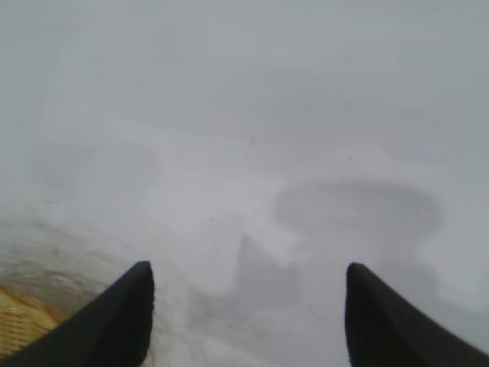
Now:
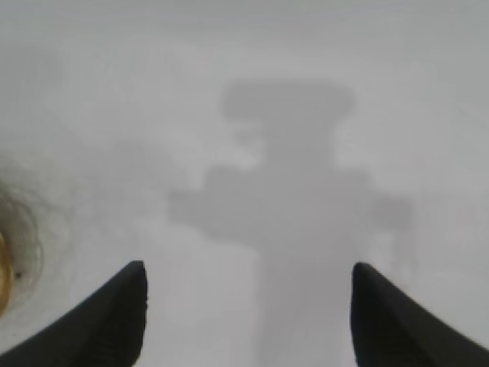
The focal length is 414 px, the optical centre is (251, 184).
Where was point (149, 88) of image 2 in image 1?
[310, 194]
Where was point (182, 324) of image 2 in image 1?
out of view
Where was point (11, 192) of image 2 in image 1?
hidden
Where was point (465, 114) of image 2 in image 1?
out of view
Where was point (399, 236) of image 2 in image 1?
out of view
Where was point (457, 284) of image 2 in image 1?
out of view
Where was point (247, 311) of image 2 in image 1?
out of view
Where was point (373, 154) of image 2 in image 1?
out of view
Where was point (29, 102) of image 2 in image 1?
[168, 204]
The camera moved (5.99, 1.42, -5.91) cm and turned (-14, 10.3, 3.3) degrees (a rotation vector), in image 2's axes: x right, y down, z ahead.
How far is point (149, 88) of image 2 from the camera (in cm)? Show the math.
Match in image 1: (310, 194)
Lens distortion: small
Without the rotation = (310, 194) rotated by (14, -10.3, -3.3) degrees = (233, 90)
Parallax in x = 233 - 149 = 84 px
Pixels from centre = 233 - 251 = -18 px
Depth = (focal length · move right - pixels from centre · move ahead) / parallax = (414 · 5.99 - (-18) · (-5.91)) / 84 = (2479.86 - 106.38) / 84 = 2373.48 / 84 = 28.3 cm
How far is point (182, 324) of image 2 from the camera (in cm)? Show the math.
Match in image 1: out of view, so can't triangulate
Depth by eye ≈ 29.8 cm
